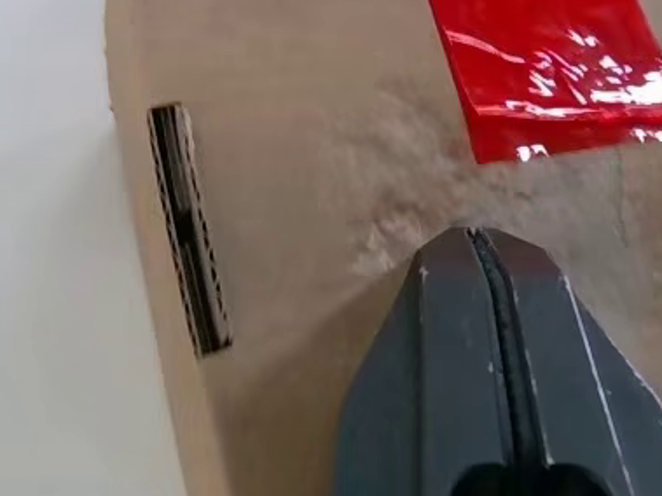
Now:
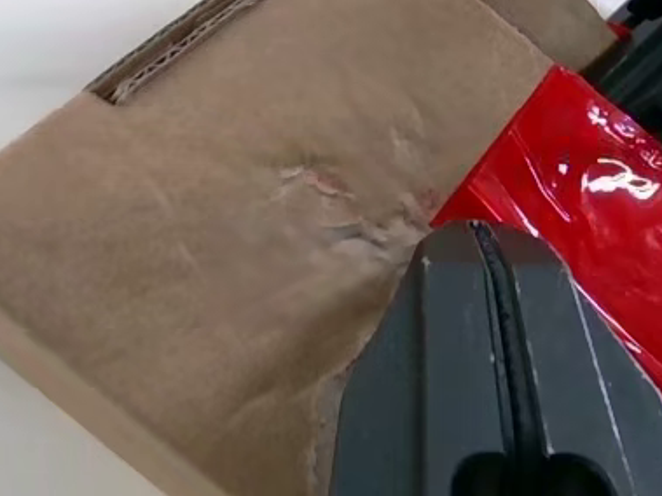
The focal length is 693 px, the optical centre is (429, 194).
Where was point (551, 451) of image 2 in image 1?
on the gripper
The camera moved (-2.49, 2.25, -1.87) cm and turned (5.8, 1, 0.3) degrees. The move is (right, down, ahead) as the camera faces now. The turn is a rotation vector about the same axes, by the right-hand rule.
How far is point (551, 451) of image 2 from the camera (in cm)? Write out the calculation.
Same point in image 1: it moves with the camera, so can't triangulate
Estimated depth ≈ 5.7 cm
